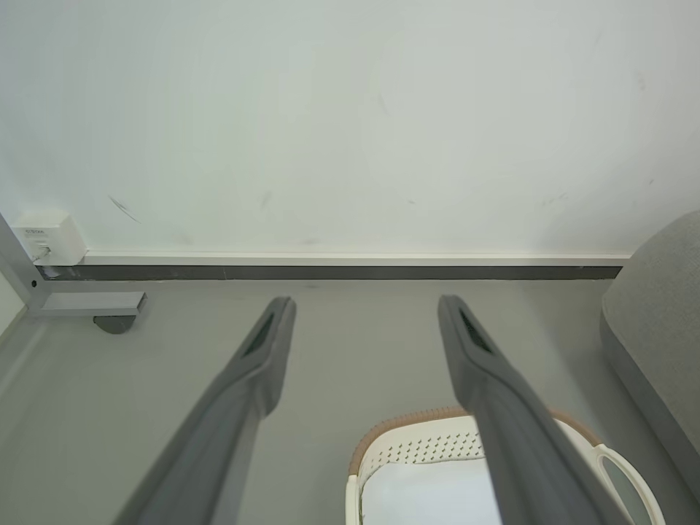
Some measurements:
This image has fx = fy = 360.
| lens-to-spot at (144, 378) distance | 58.8 cm |
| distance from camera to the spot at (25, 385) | 56.4 cm |
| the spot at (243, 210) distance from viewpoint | 68.4 cm |
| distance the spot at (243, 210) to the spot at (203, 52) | 26.1 cm |
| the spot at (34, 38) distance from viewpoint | 49.8 cm |
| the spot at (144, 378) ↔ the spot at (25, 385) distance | 19.2 cm |
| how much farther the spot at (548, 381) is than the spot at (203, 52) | 8.9 cm |
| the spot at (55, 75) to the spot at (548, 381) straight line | 93.8 cm |
